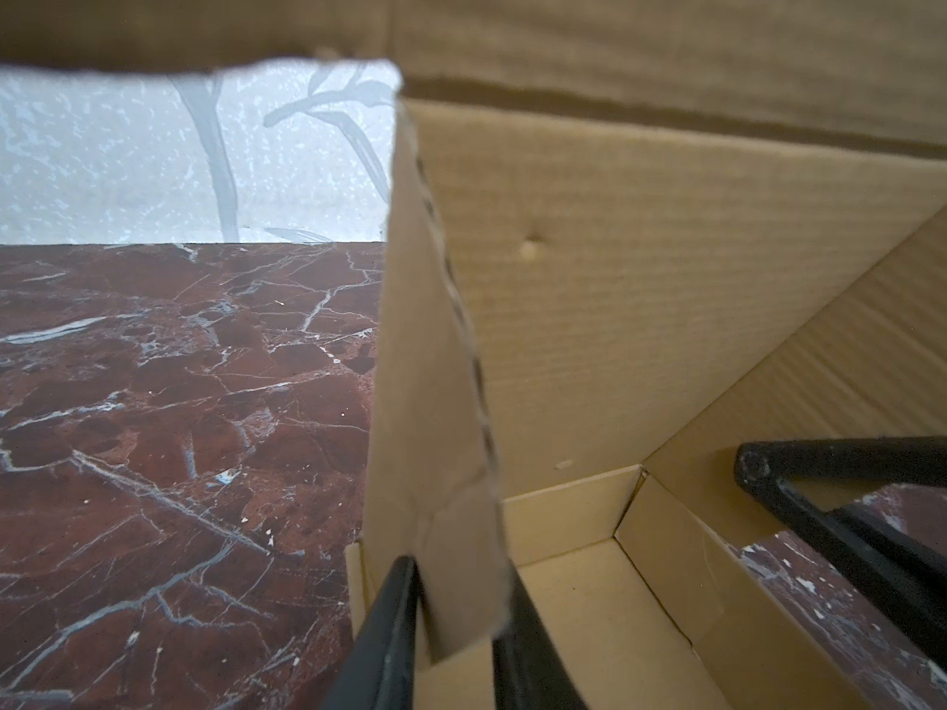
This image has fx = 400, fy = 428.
the cardboard @ x=904, y=361 distance from fingertips - 0.143 metres.
